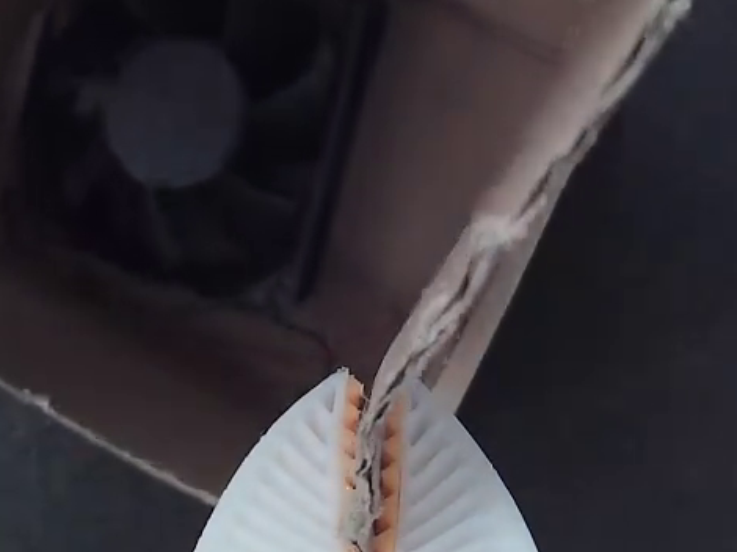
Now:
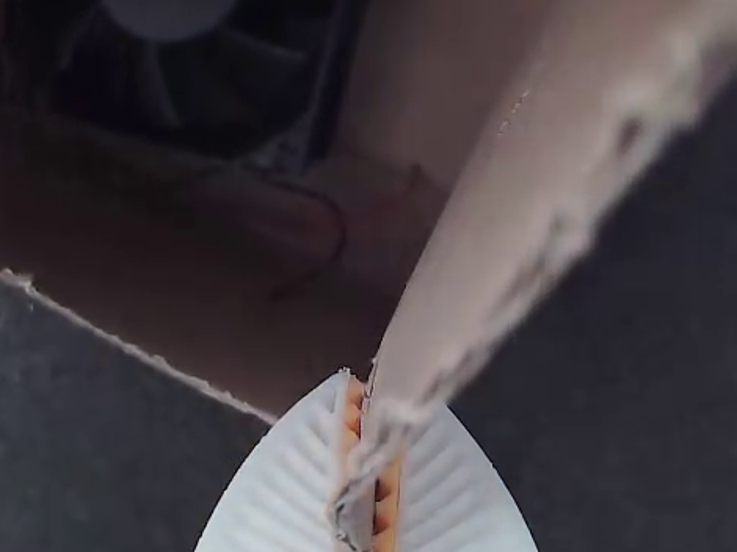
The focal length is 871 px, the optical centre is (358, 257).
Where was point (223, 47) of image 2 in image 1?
[221, 194]
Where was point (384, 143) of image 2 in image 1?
[369, 281]
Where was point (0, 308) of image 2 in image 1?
[20, 423]
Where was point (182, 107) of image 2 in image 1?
[185, 248]
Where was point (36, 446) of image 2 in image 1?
[51, 547]
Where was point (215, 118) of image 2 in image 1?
[215, 259]
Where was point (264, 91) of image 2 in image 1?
[258, 235]
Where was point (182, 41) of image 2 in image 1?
[184, 188]
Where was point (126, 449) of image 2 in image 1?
out of view
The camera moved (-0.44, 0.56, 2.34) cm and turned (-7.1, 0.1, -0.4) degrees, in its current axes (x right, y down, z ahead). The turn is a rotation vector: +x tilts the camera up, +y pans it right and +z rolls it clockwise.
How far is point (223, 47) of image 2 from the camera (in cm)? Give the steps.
Same point in image 1: (221, 194)
Lens distortion: too large to triangulate
Depth by eye ≈ 20.9 cm
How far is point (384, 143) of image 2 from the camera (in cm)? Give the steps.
Same point in image 1: (369, 281)
Lens distortion: small
Without the rotation = (369, 281) rotated by (7.1, -0.1, 0.4) degrees = (368, 173)
Disparity in y = 173 - 143 = 30 px
Pixels from centre = 173 - 257 = -84 px
Depth = (focal length × move down - pixels from centre × move ahead) / disparity = (871 × 0.56 - (-84) × 2.34) / 30 = (487.76 - (-196.56)) / 30 = 684.32 / 30 = 22.8 cm
